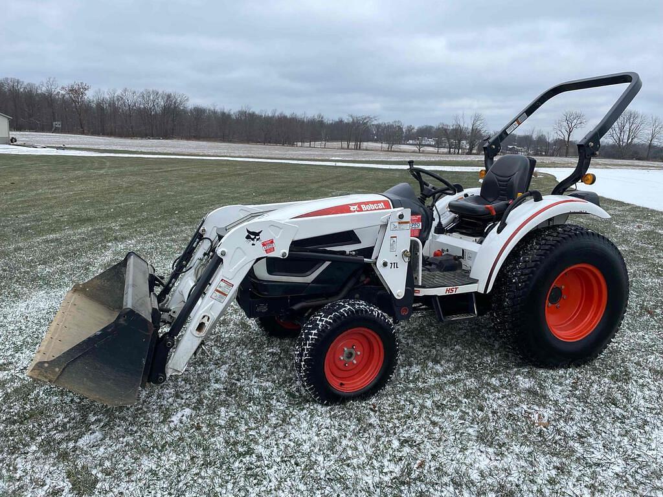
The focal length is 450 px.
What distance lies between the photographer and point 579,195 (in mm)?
3779

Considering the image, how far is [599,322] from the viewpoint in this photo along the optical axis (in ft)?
11.2

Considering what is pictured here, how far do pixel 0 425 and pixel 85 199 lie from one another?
992 cm

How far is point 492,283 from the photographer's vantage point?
125 inches

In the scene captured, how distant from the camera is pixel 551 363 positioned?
130 inches

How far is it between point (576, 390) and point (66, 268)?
18.9 feet

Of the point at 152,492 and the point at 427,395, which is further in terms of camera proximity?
the point at 427,395

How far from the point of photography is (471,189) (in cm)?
457

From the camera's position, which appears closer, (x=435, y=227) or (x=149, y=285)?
(x=149, y=285)

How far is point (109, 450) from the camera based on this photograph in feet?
8.13

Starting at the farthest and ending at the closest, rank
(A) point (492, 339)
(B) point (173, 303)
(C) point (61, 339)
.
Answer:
(A) point (492, 339)
(B) point (173, 303)
(C) point (61, 339)

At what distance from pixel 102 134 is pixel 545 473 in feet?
294

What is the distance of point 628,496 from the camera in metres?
2.21

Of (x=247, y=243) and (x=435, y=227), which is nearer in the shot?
(x=247, y=243)

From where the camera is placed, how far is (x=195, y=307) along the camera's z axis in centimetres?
263

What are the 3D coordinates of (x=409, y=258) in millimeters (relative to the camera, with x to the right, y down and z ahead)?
(523, 67, 3045)

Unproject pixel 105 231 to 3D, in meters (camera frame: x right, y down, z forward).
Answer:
(-3.93, -0.30, 7.88)

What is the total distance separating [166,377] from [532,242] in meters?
2.62

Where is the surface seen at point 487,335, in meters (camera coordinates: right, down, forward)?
(1.34, 0.75, 3.90)

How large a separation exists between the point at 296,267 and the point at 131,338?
43.3 inches

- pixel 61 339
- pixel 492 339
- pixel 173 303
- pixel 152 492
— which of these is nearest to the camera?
pixel 152 492

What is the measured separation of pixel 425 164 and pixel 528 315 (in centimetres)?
2889

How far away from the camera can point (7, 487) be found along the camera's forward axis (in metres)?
2.23
